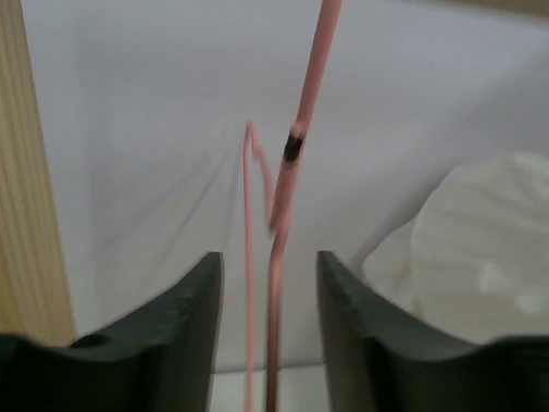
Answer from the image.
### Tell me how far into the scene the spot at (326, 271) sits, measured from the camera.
12.0 cm.

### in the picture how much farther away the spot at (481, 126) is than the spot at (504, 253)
9.4 cm.

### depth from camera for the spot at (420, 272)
40.6 cm.

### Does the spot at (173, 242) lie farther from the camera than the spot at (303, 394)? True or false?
False.

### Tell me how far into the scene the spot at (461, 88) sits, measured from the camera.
39.9 cm.

